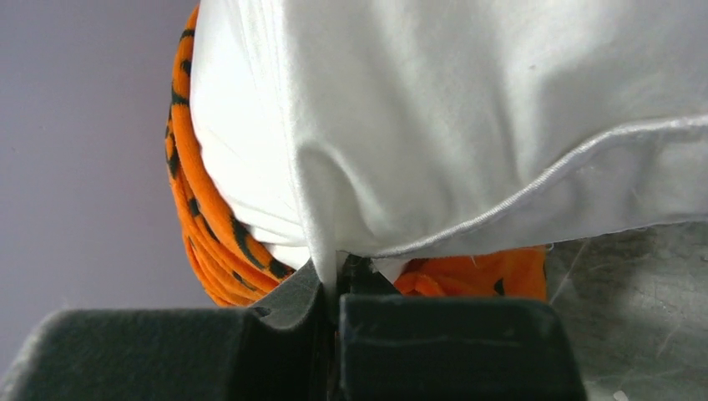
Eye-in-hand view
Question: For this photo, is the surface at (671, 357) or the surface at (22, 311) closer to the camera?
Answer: The surface at (671, 357).

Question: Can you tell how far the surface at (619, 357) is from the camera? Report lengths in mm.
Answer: About 282 millimeters.

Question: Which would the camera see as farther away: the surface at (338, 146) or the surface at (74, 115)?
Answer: The surface at (74, 115).

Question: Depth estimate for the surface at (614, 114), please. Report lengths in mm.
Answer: About 118 millimeters.

